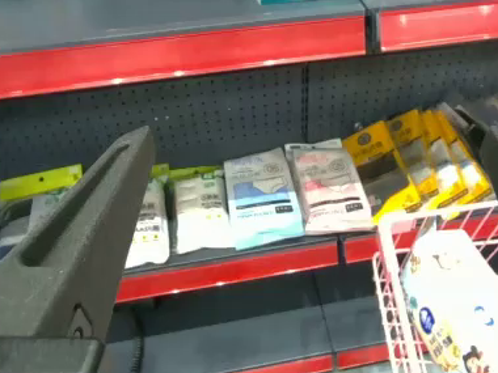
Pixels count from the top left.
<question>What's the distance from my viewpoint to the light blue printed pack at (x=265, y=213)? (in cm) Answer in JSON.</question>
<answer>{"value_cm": 71.4}</answer>
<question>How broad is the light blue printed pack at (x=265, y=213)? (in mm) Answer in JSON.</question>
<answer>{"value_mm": 114}</answer>
